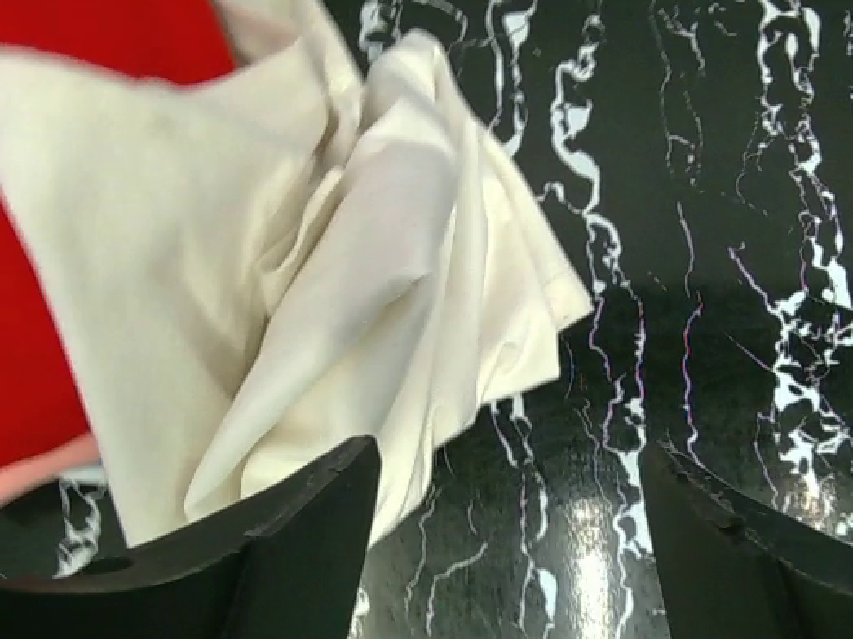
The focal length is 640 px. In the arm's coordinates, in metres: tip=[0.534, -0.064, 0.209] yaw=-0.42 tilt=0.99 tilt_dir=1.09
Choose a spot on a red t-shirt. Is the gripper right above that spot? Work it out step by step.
Red t-shirt: at (35, 341)
Going straight down, the gripper lands at: (477, 459)
Error right in the image ≈ -0.163 m
Error up in the image ≈ 0.040 m
Image right, in the arm's axes = (cos(yaw), sin(yaw)) = (cos(-0.42), sin(-0.42)) = (0.913, -0.408)
Image up, in the arm's axes = (-sin(yaw), cos(yaw)) = (0.408, 0.913)
Move = error right · image right + error up · image up = -0.163 · (0.913, -0.408) + 0.040 · (0.408, 0.913) = (-0.132, 0.103) m
New position = tip + move = (0.534, -0.064) + (-0.132, 0.103) = (0.402, 0.039) m
Distance to move = √((-0.132)² + 0.103²) = 0.167 m
Lined up (within 0.02 m)? 0.167 ≥ 0.02, so no
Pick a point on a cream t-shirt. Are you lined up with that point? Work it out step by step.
Cream t-shirt: at (304, 260)
Going straight down, the gripper lands at: (477, 459)
Error right in the image ≈ -0.069 m
Error up in the image ≈ 0.071 m
Image right, in the arm's axes = (cos(yaw), sin(yaw)) = (cos(-0.42), sin(-0.42)) = (0.913, -0.408)
Image up, in the arm's axes = (-sin(yaw), cos(yaw)) = (0.408, 0.913)
Move = error right · image right + error up · image up = -0.069 · (0.913, -0.408) + 0.071 · (0.408, 0.913) = (-0.034, 0.093) m
New position = tip + move = (0.534, -0.064) + (-0.034, 0.093) = (0.500, 0.029) m
Distance to move = √((-0.034)² + 0.093²) = 0.099 m
Lined up (within 0.02 m)? 0.099 ≥ 0.02, so no
